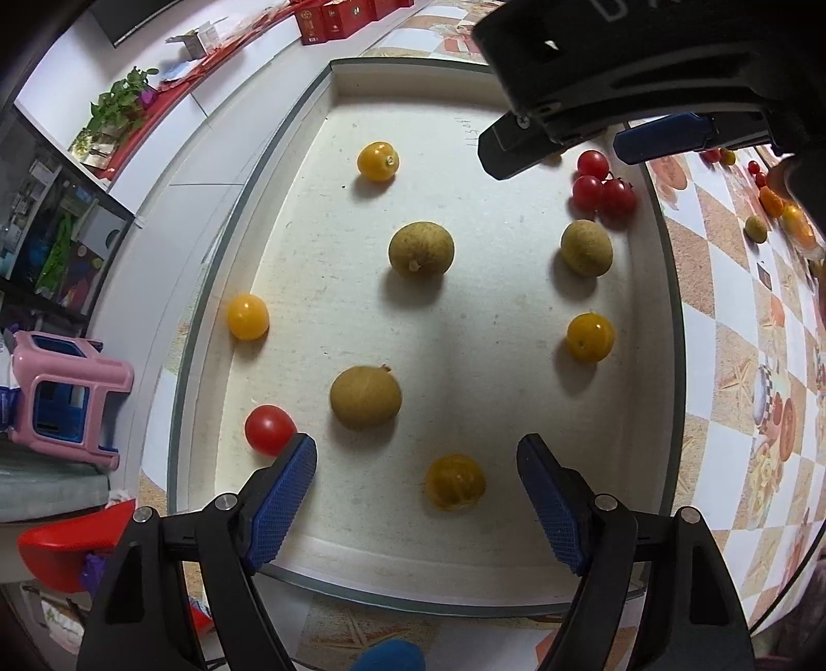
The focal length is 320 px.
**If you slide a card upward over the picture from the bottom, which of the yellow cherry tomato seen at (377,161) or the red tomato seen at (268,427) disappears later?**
the yellow cherry tomato

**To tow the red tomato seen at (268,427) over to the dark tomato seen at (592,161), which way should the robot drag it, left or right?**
right

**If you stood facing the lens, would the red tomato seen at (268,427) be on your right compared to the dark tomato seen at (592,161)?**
yes

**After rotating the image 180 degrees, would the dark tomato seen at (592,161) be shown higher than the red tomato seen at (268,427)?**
no

